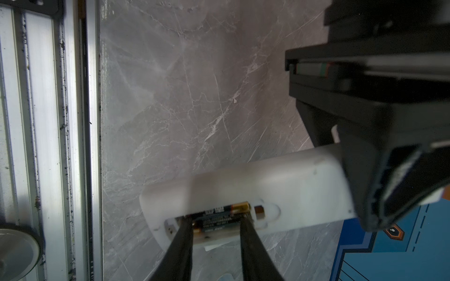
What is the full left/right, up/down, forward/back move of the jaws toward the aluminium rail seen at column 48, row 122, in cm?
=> 19.9cm to the left; 1.8cm up; 11.3cm forward
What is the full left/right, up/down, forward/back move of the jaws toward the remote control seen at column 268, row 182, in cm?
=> 2.8cm to the right; 2.7cm up; 0.5cm forward
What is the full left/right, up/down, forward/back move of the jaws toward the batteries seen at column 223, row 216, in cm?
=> 0.3cm to the right; 0.4cm up; 0.3cm forward
